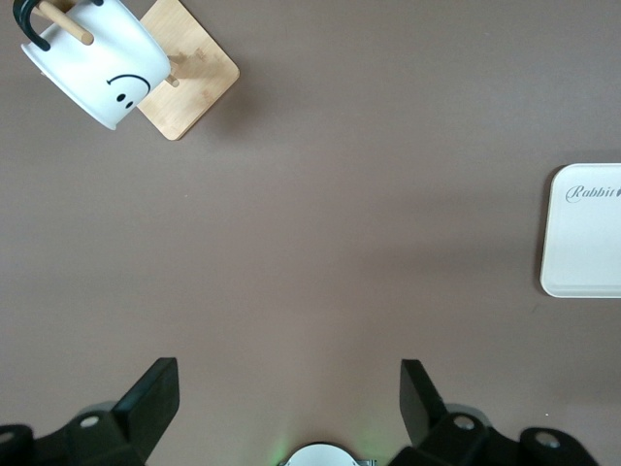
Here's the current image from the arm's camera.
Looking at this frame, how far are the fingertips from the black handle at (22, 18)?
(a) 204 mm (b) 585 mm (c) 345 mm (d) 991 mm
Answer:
(c)
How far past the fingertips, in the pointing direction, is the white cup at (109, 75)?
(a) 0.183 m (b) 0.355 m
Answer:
(a)
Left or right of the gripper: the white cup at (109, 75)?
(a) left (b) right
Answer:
(a)
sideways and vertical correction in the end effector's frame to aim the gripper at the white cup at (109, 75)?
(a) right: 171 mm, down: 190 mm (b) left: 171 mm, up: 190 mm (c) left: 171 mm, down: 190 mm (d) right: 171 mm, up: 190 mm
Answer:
(b)
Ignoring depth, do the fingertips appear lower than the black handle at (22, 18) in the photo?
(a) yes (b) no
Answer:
(a)
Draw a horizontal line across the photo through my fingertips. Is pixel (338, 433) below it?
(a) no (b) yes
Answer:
(b)
